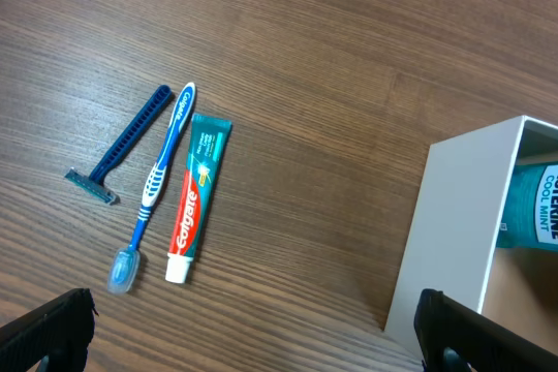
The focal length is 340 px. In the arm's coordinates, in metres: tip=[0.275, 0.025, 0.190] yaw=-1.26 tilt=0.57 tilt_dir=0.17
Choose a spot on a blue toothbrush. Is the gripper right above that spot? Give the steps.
Blue toothbrush: pixel (126, 259)
Spot straight below the gripper: (233, 249)
Offset right in the image: about -0.086 m
Offset up in the image: about -0.008 m
Image right, in the arm's axes = (cos(yaw), sin(yaw)) = (cos(-1.26), sin(-1.26)) = (0.306, -0.952)
Image up, in the arm's axes = (-sin(yaw), cos(yaw)) = (0.952, 0.306)
Move = offset right * image right + offset up * image up = -0.086 * (0.306, -0.952) + (-0.008) * (0.952, 0.306) = (-0.034, 0.079) m
Goal = tip + move = (0.275, 0.025) + (-0.034, 0.079) = (0.241, 0.104) m
Length of the move = sqrt((-0.034)^2 + 0.079^2) = 0.086 m
Lined up (within 0.02 m)? 0.086 >= 0.02, so no
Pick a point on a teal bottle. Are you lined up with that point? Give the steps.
Teal bottle: pixel (544, 216)
Spot straight below the gripper: (233, 249)
Offset right in the image: about 0.214 m
Offset up in the image: about 0.030 m
Image right, in the arm's axes = (cos(yaw), sin(yaw)) = (cos(-1.26), sin(-1.26)) = (0.306, -0.952)
Image up, in the arm's axes = (-sin(yaw), cos(yaw)) = (0.952, 0.306)
Move = offset right * image right + offset up * image up = 0.214 * (0.306, -0.952) + 0.030 * (0.952, 0.306) = (0.094, -0.195) m
Goal = tip + move = (0.275, 0.025) + (0.094, -0.195) = (0.369, -0.170) m
Length of the move = sqrt(0.094^2 + (-0.195)^2) = 0.216 m
Lined up (within 0.02 m)? 0.216 >= 0.02, so no
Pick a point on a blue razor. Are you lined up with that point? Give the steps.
Blue razor: pixel (89, 182)
Spot straight below the gripper: (233, 249)
Offset right in the image: about -0.118 m
Offset up in the image: about 0.054 m
Image right, in the arm's axes = (cos(yaw), sin(yaw)) = (cos(-1.26), sin(-1.26)) = (0.306, -0.952)
Image up, in the arm's axes = (-sin(yaw), cos(yaw)) = (0.952, 0.306)
Move = offset right * image right + offset up * image up = -0.118 * (0.306, -0.952) + 0.054 * (0.952, 0.306) = (0.015, 0.129) m
Goal = tip + move = (0.275, 0.025) + (0.015, 0.129) = (0.290, 0.154) m
Length of the move = sqrt(0.015^2 + 0.129^2) = 0.130 m
Lined up (within 0.02 m)? 0.130 >= 0.02, so no
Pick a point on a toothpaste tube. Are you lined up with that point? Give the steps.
Toothpaste tube: pixel (211, 128)
Spot straight below the gripper: (233, 249)
Offset right in the image: about -0.021 m
Offset up in the image: about 0.104 m
Image right, in the arm's axes = (cos(yaw), sin(yaw)) = (cos(-1.26), sin(-1.26)) = (0.306, -0.952)
Image up, in the arm's axes = (-sin(yaw), cos(yaw)) = (0.952, 0.306)
Move = offset right * image right + offset up * image up = -0.021 * (0.306, -0.952) + 0.104 * (0.952, 0.306) = (0.093, 0.052) m
Goal = tip + move = (0.275, 0.025) + (0.093, 0.052) = (0.368, 0.077) m
Length of the move = sqrt(0.093^2 + 0.052^2) = 0.107 m
Lined up (within 0.02 m)? 0.107 >= 0.02, so no
